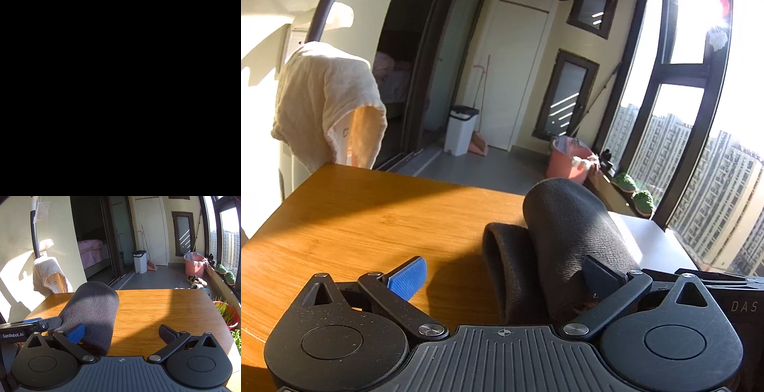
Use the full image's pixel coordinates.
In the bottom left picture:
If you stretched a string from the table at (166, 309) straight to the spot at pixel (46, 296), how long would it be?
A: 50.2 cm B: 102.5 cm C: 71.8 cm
A
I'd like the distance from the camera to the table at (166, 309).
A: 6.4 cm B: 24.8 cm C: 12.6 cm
B
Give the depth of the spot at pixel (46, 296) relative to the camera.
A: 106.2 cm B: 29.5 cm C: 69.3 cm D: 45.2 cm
D
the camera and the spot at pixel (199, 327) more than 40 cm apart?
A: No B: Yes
A
